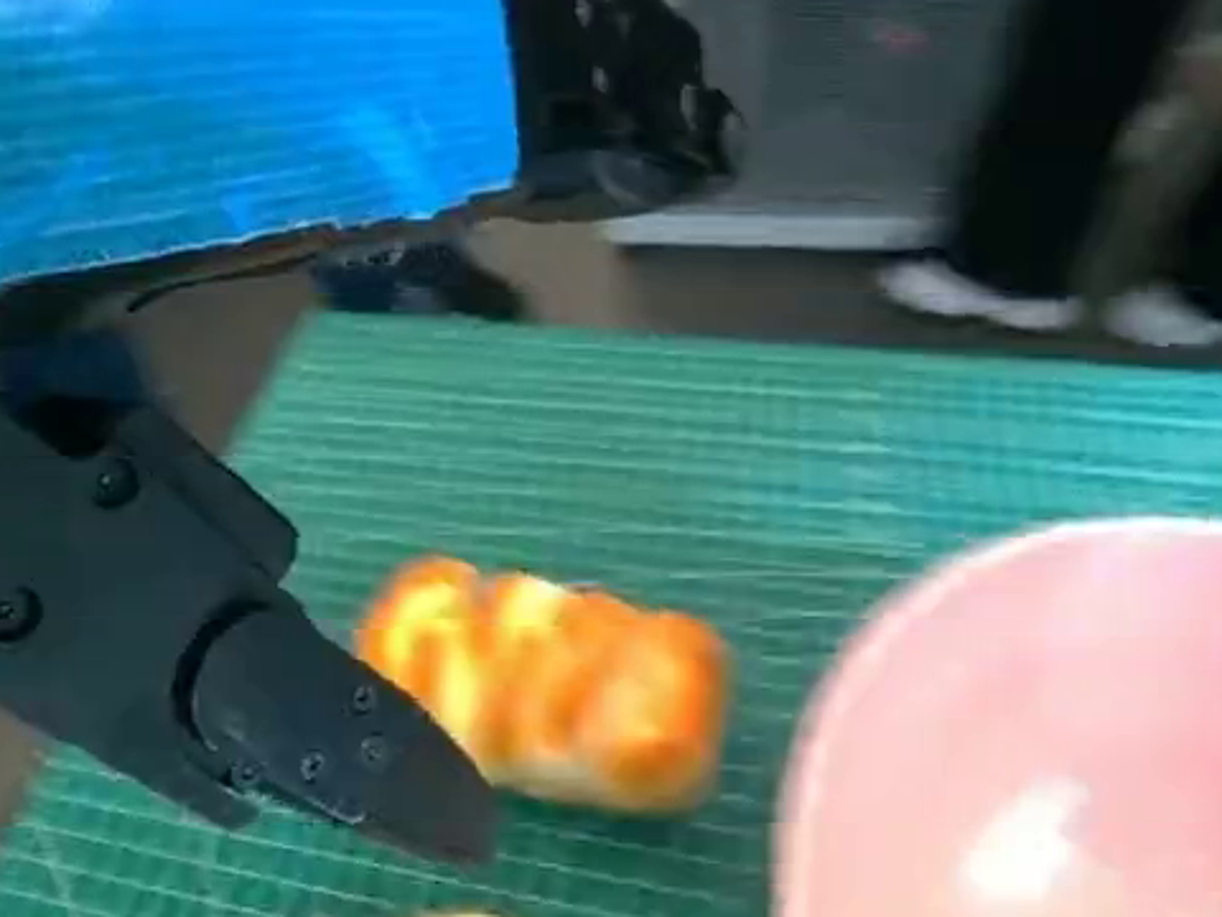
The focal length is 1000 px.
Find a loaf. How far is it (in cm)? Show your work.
Pixel: (581, 694)
Opposite edges: (357, 643), (721, 731)
Size in pixels = √((721 − 357)² + (731 − 643)²) = 374 px
True size ≈ 10.9 cm
Distance from the camera = focal length × true size / size in pixels = 1000 × 10.9 / 374 = 29.1 cm
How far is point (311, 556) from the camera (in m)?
0.380
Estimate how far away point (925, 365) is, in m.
0.417
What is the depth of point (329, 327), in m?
0.481
